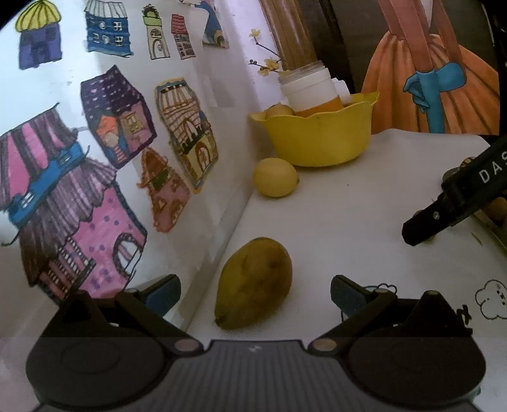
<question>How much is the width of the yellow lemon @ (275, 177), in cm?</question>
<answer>The yellow lemon @ (275, 177): about 6 cm.</answer>
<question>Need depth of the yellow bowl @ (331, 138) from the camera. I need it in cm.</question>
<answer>Roughly 30 cm from the viewpoint.</answer>
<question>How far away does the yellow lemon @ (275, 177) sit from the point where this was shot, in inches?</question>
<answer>12 in, roughly.</answer>
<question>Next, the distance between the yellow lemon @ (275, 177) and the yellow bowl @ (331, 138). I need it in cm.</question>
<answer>Straight line: 10 cm.</answer>
